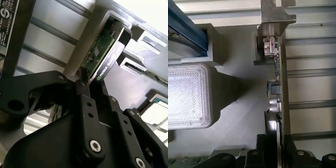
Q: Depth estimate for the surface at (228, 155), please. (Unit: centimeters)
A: Roughly 10.9cm
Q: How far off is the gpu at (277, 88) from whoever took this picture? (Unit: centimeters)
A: Roughly 14.7cm
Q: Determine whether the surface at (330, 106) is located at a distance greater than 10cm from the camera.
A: Yes
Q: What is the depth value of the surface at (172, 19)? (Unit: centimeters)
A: Roughly 11.4cm
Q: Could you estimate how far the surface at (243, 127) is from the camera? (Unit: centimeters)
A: Roughly 21.5cm
